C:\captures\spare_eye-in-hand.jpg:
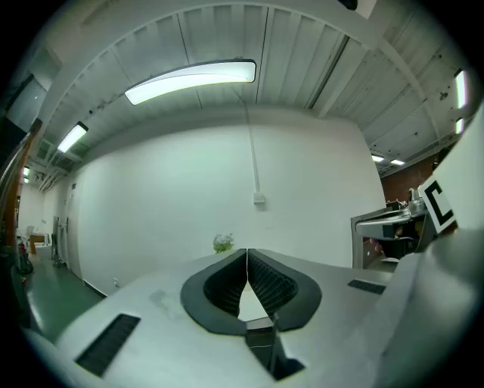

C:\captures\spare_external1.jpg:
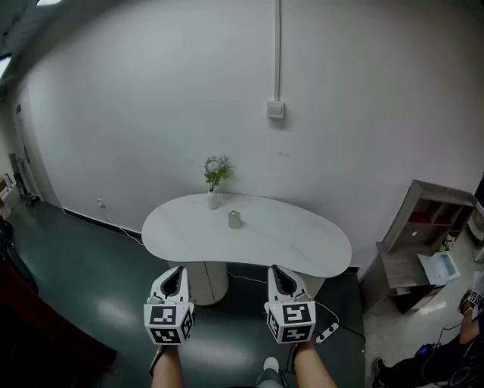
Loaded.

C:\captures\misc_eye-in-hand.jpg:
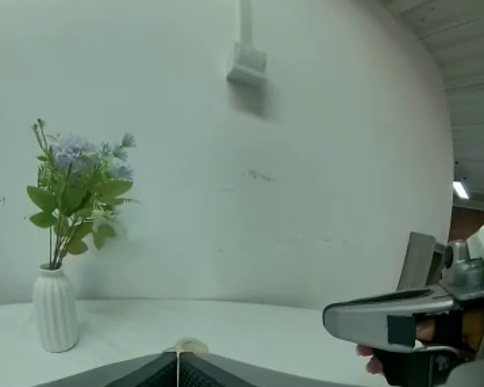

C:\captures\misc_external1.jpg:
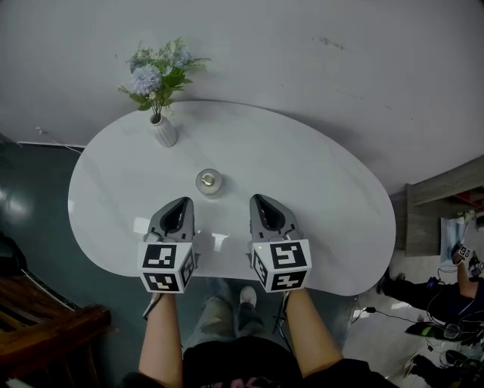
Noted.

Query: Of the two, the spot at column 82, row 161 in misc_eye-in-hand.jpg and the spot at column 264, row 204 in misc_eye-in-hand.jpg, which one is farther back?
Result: The spot at column 264, row 204 in misc_eye-in-hand.jpg
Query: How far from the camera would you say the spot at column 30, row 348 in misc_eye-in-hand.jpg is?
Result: 11.9 cm
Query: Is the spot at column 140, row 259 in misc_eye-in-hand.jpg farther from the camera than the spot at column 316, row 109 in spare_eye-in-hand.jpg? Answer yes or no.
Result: No
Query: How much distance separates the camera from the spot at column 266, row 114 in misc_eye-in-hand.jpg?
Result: 53.4 cm
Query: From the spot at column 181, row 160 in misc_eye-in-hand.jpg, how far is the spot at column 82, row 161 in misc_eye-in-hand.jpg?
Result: 23.7 cm
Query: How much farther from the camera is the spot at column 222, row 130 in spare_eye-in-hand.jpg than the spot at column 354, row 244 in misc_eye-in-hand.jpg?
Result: 44.8 cm
